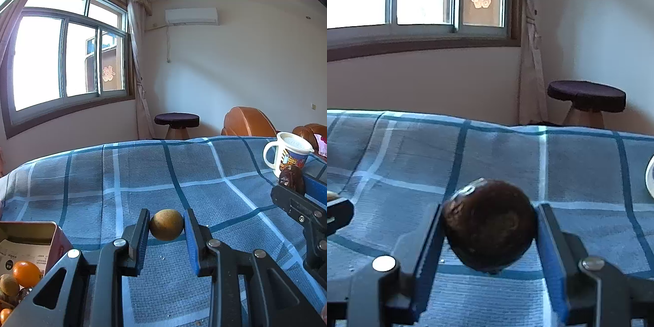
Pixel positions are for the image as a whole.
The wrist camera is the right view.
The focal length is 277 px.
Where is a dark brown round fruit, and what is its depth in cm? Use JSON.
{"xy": [490, 232], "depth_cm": 10.6}
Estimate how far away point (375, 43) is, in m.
1.27
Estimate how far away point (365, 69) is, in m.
1.27
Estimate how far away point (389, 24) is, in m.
1.39
